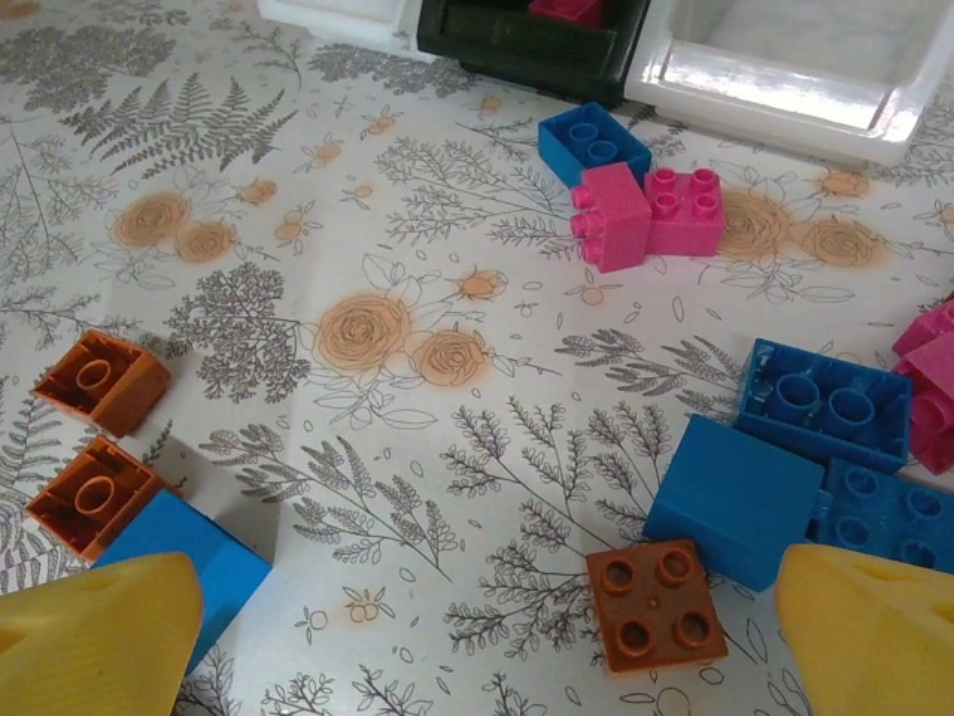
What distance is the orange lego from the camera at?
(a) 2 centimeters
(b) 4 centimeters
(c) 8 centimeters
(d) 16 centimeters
(d)
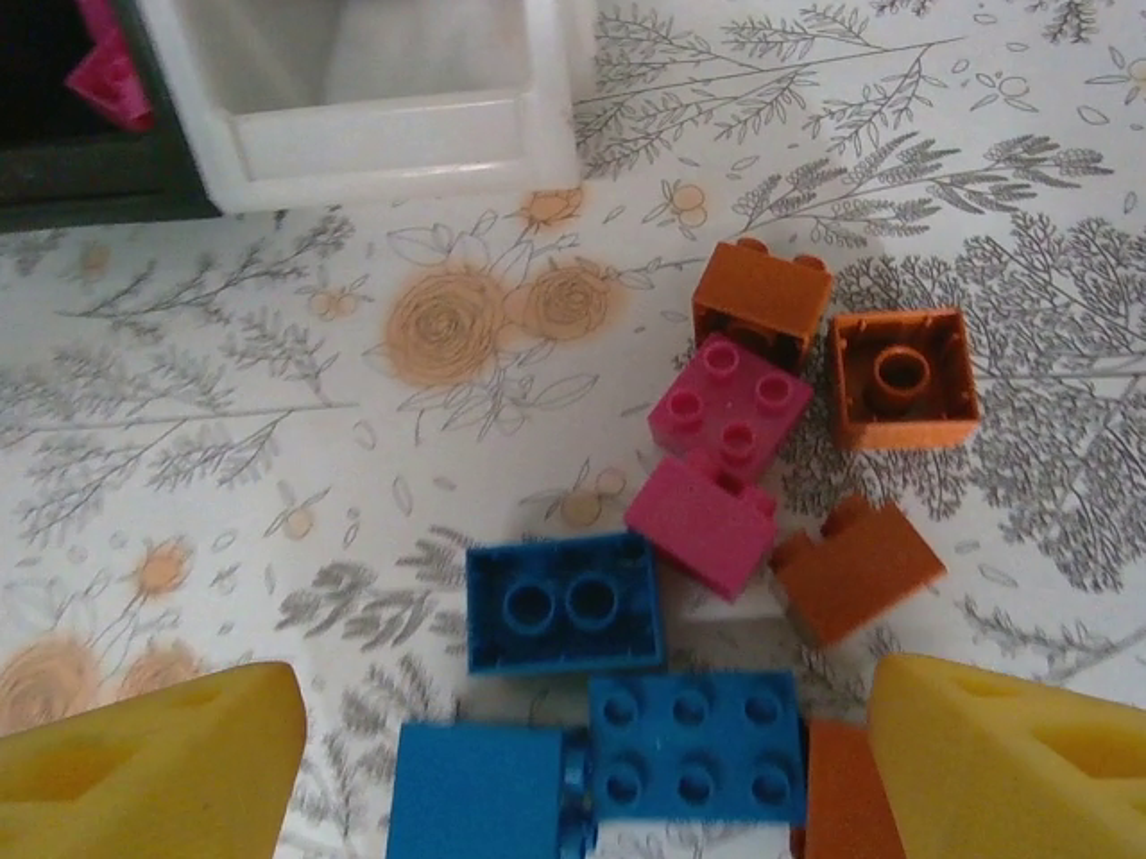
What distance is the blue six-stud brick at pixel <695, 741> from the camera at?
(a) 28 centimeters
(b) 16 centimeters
(b)
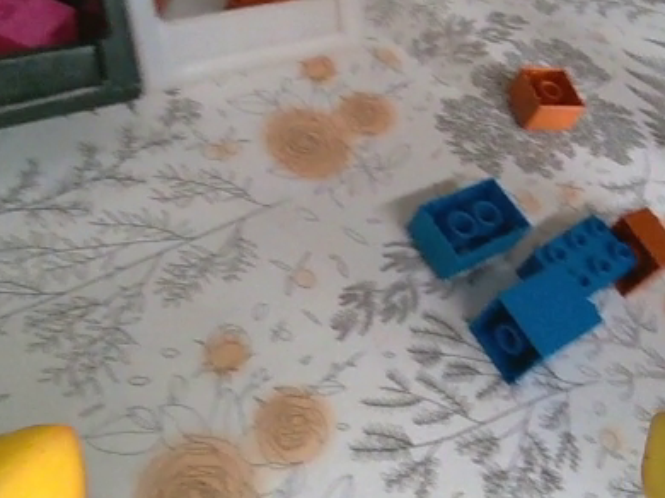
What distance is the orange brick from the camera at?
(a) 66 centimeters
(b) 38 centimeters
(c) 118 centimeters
(b)
